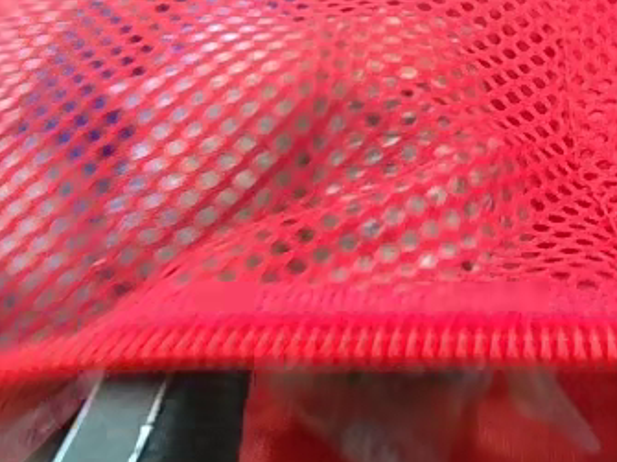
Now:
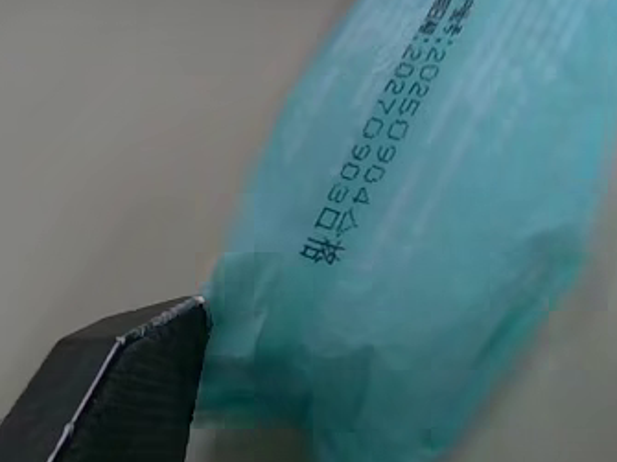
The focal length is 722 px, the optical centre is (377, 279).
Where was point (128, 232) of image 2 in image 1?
out of view
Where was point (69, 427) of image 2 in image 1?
on the gripper
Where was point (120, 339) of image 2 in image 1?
on the gripper
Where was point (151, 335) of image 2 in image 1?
on the gripper
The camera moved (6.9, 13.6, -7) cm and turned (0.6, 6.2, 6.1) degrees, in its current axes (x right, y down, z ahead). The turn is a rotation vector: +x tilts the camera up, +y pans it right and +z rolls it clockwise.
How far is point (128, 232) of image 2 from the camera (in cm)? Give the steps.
Match in image 1: out of view, so can't triangulate
Estimated depth ≈ 11.9 cm
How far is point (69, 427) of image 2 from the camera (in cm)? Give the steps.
Match in image 1: it moves with the camera, so can't triangulate
Estimated depth ≈ 6.3 cm
